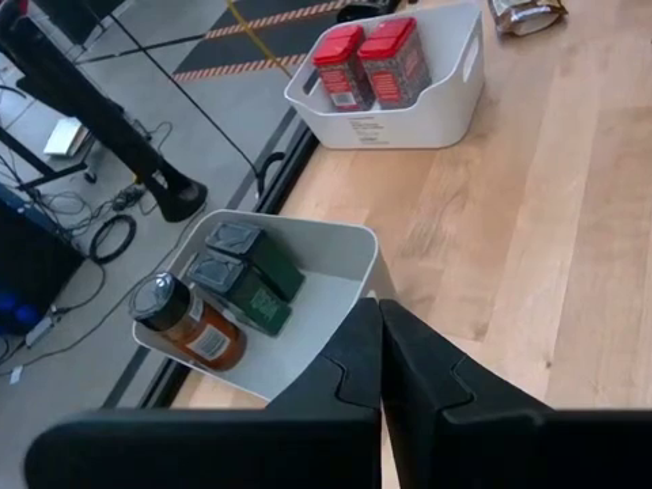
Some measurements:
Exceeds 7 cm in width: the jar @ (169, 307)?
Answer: no
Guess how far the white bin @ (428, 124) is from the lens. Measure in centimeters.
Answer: I'd estimate 43.0 cm.
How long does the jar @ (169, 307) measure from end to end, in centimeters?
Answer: close to 11.1 cm
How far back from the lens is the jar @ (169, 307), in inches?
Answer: It's about 13.0 in away.
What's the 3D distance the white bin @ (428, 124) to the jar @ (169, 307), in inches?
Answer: Somewhere around 11.4 in.
